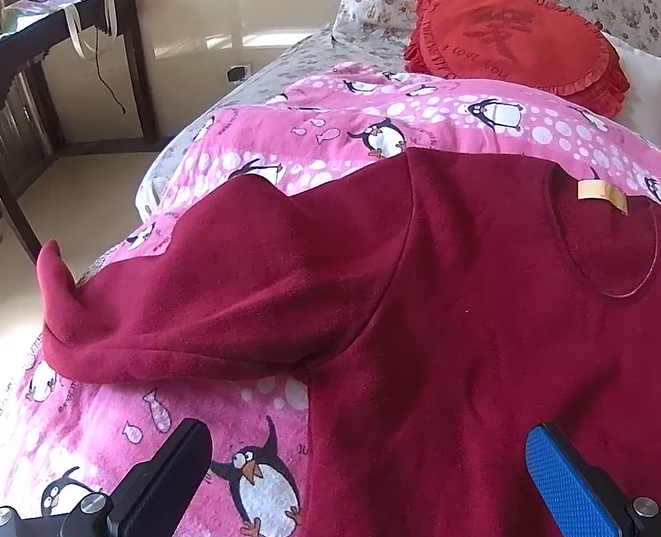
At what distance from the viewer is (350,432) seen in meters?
0.165

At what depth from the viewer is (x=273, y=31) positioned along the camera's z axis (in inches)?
44.71

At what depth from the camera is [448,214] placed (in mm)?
248

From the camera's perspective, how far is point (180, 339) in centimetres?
16.9

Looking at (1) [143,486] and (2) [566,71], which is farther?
(2) [566,71]

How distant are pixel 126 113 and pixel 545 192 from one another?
5.895 ft

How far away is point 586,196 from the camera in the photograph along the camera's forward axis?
0.246 m

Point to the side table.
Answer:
(40,52)

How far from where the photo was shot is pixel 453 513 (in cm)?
14.5

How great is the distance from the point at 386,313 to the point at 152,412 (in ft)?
0.449

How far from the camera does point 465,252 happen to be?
0.787 ft

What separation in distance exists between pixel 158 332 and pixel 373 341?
4.28 inches

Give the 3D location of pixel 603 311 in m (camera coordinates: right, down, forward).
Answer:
(0.189, 0.024, 0.215)

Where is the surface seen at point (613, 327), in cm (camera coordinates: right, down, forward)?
(19.6, 3.5, 20.9)

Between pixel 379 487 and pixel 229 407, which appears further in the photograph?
pixel 229 407

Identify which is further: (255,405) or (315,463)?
(255,405)

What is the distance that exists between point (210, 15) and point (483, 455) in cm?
151.8

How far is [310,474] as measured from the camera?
159mm
